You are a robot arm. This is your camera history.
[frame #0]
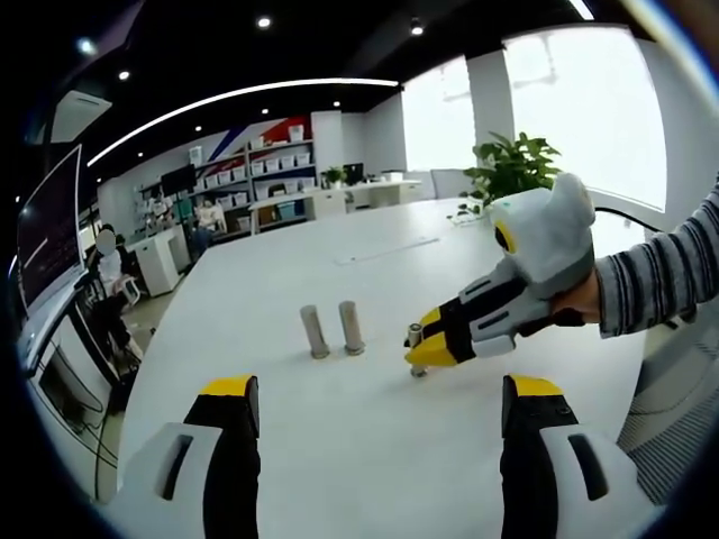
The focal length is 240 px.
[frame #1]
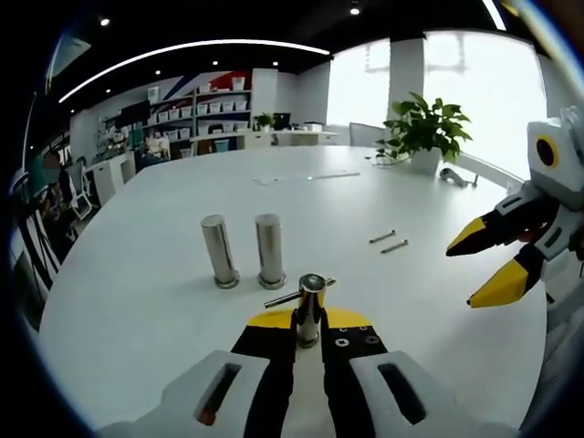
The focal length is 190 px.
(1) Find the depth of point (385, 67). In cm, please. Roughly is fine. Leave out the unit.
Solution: 219
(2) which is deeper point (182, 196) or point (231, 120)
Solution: point (231, 120)
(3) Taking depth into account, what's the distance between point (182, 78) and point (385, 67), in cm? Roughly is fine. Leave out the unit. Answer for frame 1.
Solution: 484
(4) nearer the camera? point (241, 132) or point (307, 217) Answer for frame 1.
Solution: point (307, 217)
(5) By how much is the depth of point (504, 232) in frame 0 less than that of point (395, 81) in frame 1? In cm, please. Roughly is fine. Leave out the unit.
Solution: 190
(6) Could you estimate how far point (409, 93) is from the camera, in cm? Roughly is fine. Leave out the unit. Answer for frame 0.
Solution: 342
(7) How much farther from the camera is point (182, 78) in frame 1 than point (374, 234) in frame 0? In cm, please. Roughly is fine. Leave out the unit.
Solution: 250
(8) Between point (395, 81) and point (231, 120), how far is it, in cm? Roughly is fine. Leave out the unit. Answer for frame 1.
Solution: 375
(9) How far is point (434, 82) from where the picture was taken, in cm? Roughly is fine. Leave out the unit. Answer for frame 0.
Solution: 279
